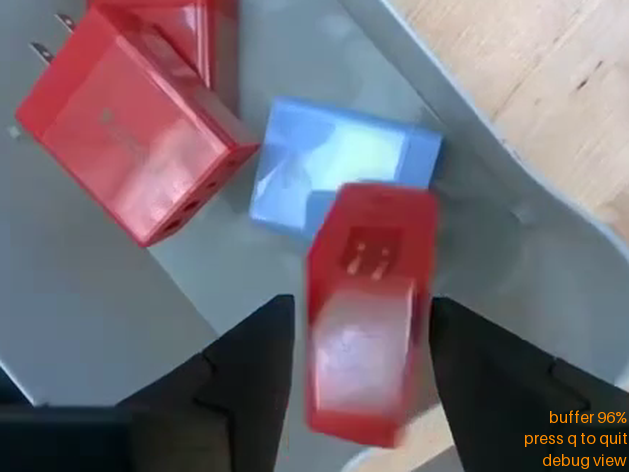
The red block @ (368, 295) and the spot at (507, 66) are one hundred seven millimetres apart.
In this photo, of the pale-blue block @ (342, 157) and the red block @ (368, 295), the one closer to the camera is the red block.
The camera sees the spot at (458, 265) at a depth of one hundred seventy-three millimetres.
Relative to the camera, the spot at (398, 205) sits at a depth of one hundred twenty-one millimetres.
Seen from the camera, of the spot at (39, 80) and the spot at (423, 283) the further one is the spot at (39, 80).
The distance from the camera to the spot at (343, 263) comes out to one hundred two millimetres.
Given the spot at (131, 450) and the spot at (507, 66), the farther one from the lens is the spot at (507, 66).
